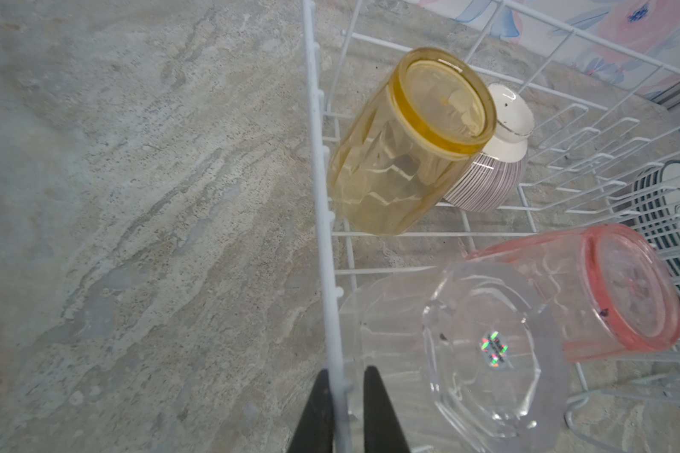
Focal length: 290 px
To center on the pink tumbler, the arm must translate right.
